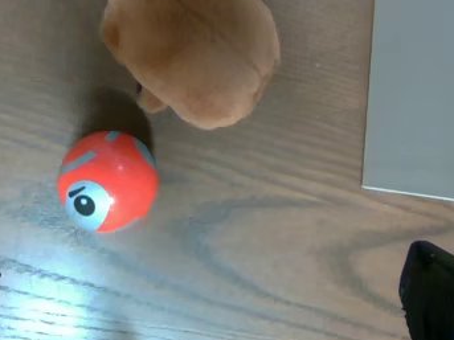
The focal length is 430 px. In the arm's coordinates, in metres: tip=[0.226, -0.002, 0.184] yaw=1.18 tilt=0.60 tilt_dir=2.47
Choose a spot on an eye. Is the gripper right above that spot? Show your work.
Eye: at (88, 203)
Going straight down, the gripper lands at: (139, 203)
Error right in the picture ≈ -0.027 m
Error up in the picture ≈ 0.001 m
Picture right, in the arm's axes = (cos(yaw), sin(yaw)) = (cos(1.18), sin(1.18)) = (0.381, 0.925)
Picture up, in the arm's axes = (-sin(yaw), cos(yaw)) = (-0.925, 0.381)
Move = error right · picture right + error up · picture up = -0.027 · (0.381, 0.925) + 0.001 · (-0.925, 0.381) = (-0.011, -0.025) m
New position = tip + move = (0.226, -0.002) + (-0.011, -0.025) = (0.215, -0.027) m
Length of the move = √((-0.011)² + (-0.025)²) = 0.027 m
Lined up (within 0.02 m)? 0.027 ≥ 0.02, so no
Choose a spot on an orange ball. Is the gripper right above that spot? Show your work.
Orange ball: at (107, 179)
Going straight down, the gripper lands at: (139, 203)
Error right in the picture ≈ -0.017 m
Error up in the picture ≈ 0.013 m
Picture right, in the arm's axes = (cos(yaw), sin(yaw)) = (cos(1.18), sin(1.18)) = (0.381, 0.925)
Picture up, in the arm's axes = (-sin(yaw), cos(yaw)) = (-0.925, 0.381)
Move = error right · picture right + error up · picture up = -0.017 · (0.381, 0.925) + 0.013 · (-0.925, 0.381) = (-0.019, -0.011) m
New position = tip + move = (0.226, -0.002) + (-0.019, -0.011) = (0.207, -0.013) m
Length of the move = √((-0.019)² + (-0.011)²) = 0.022 m
Lined up (within 0.02 m)? 0.022 ≥ 0.02, so no
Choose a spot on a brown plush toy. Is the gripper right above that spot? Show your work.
Brown plush toy: at (187, 27)
Going straight down, the gripper lands at: (139, 203)
Error right in the picture ≈ 0.020 m
Error up in the picture ≈ 0.093 m
Picture right, in the arm's axes = (cos(yaw), sin(yaw)) = (cos(1.18), sin(1.18)) = (0.381, 0.925)
Picture up, in the arm's axes = (-sin(yaw), cos(yaw)) = (-0.925, 0.381)
Move = error right · picture right + error up · picture up = 0.020 · (0.381, 0.925) + 0.093 · (-0.925, 0.381) = (-0.078, 0.054) m
New position = tip + move = (0.226, -0.002) + (-0.078, 0.054) = (0.148, 0.052) m
Length of the move = √((-0.078)² + 0.054²) = 0.095 m
Lined up (within 0.02 m)? 0.095 ≥ 0.02, so no
